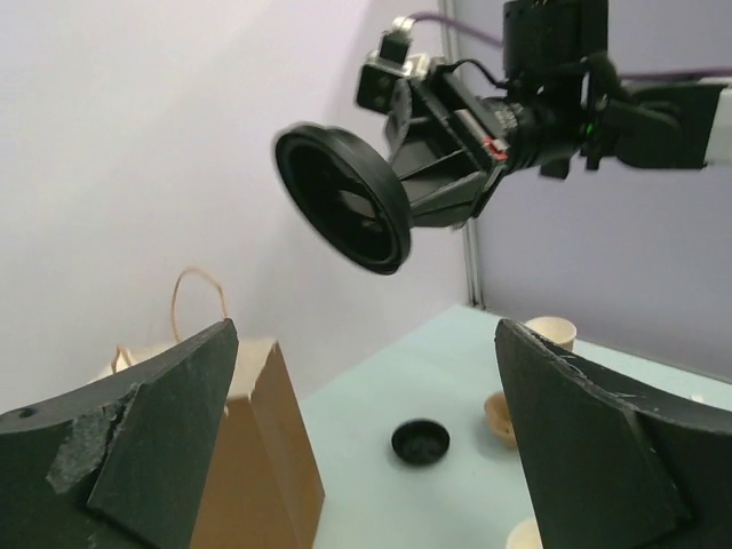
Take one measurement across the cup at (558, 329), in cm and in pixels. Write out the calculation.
Actual span ≈ 7.8 cm
Opposite edges: (537, 317), (575, 340)
Apparent span = √((575 - 537)² + (340 - 317)²) = 44 px
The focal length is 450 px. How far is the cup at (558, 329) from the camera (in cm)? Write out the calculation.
Distance from the camera = focal length × actual span / apparent span = 450 × 7.8 / 44 = 79.8 cm
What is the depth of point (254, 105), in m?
0.701
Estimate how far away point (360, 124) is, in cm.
84.1
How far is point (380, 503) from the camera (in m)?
0.611
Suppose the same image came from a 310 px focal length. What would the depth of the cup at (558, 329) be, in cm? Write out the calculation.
Distance from the camera = focal length × actual span / apparent span = 310 × 7.8 / 44 = 55.0 cm
